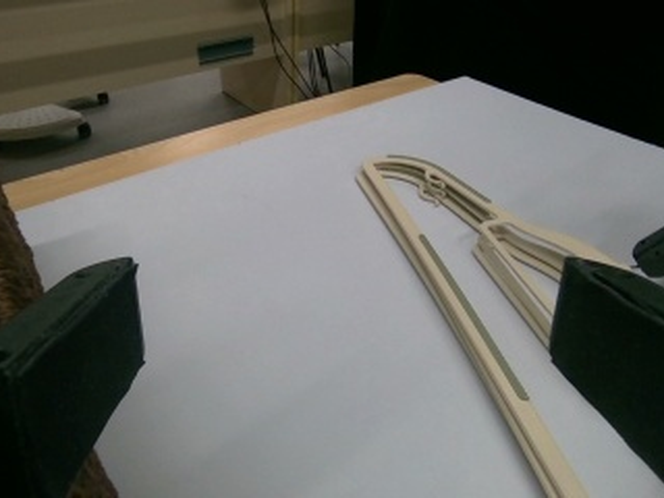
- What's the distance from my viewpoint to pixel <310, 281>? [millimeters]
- 337 mm
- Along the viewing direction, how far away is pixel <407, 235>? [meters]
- 0.373 m
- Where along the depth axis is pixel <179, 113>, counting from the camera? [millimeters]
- 1935 mm
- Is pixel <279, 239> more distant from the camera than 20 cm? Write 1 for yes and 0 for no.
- 1
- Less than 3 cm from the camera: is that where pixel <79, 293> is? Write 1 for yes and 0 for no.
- 0
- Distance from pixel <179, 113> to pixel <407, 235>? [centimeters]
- 182.3 cm
